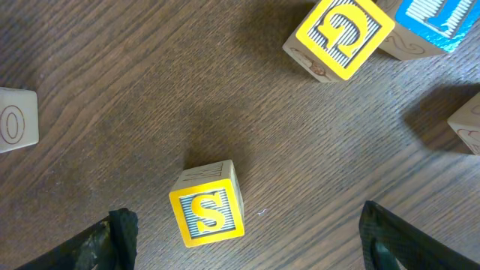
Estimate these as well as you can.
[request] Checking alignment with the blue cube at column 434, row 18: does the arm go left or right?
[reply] right
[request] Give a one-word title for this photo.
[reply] Blocks
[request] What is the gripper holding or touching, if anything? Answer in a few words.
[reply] Nothing, it's empty
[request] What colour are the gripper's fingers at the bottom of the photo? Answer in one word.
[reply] Black
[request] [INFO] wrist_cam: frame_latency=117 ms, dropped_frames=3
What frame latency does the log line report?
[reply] The log line reports a frame latency of 117 ms.
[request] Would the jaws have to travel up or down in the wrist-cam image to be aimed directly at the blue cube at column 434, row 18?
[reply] up
